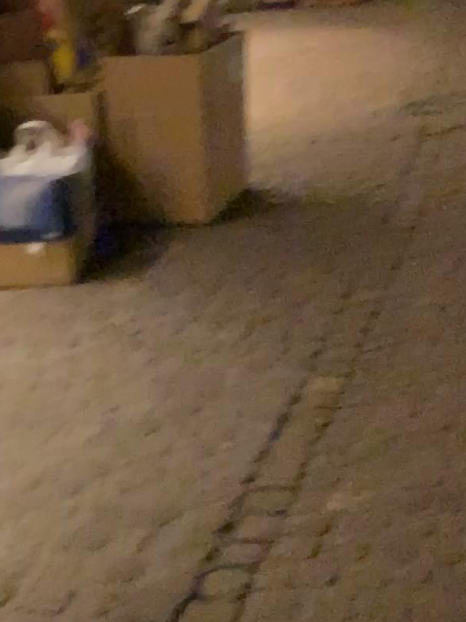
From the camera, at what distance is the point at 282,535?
2559 millimetres

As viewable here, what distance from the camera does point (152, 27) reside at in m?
4.91

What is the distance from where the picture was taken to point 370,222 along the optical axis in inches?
183

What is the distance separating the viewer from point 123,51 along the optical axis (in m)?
4.81

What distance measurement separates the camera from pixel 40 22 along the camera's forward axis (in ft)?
15.5

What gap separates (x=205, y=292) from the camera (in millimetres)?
4086

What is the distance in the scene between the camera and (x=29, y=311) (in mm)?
4036

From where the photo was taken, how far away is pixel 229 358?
3526mm

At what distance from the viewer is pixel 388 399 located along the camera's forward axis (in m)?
3.13
